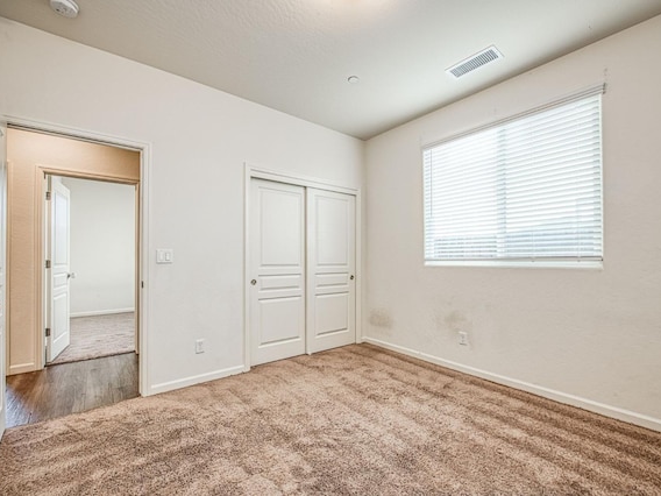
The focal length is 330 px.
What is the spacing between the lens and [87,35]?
8.03ft

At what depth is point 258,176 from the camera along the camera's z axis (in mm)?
3513

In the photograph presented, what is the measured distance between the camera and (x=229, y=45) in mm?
2542

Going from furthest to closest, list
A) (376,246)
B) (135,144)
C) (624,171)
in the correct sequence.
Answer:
1. (376,246)
2. (135,144)
3. (624,171)

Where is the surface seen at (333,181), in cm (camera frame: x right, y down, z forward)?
(4, -85, 415)

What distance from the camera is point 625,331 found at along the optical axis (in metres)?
2.23

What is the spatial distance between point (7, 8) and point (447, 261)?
3.96 meters

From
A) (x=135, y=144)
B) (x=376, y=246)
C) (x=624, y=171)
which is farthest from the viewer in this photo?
(x=376, y=246)

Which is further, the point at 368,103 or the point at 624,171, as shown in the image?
the point at 368,103

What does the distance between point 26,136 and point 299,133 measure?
2.84 m

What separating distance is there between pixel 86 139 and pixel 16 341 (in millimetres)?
2377

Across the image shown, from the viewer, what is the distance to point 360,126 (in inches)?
158

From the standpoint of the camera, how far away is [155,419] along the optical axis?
2372mm

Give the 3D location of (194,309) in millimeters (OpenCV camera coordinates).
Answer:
(-1235, 558, 3032)

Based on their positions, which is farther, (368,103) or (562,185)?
(368,103)

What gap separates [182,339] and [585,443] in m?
3.10

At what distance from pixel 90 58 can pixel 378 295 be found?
3.62 metres

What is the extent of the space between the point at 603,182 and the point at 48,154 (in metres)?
5.27

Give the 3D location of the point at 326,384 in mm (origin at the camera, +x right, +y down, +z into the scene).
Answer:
(-33, 1242, 2970)

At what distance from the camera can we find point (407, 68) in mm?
2757

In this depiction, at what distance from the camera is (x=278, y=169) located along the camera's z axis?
12.0ft

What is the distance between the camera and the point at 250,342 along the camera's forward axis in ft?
11.3

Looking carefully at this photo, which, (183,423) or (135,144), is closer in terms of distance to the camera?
(183,423)
